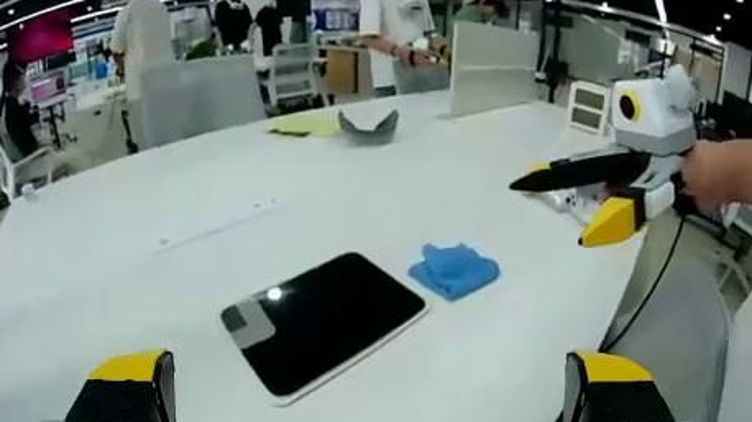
Prompt: What's the grasp width for the small blue cloth at <457, 270>? Give it in mm. A rough figure will do. Leave out the unit.
Response: 102

Prompt: Estimate how far from the lens the small blue cloth at <457, 270> is. Give it in mm. A rough figure will do. Leave out the unit.
Response: 483

